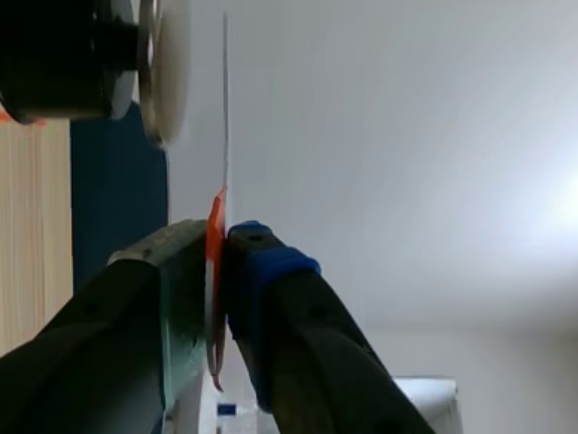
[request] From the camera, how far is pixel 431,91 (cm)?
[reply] Depth: 140 centimetres.
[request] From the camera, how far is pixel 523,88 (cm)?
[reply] Depth: 139 centimetres.
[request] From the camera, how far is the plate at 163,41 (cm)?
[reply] Depth: 14 centimetres.
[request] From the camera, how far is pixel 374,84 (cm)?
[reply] Depth: 138 centimetres.
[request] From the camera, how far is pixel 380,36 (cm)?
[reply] Depth: 126 centimetres.
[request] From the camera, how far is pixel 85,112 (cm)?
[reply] Depth: 14 centimetres.
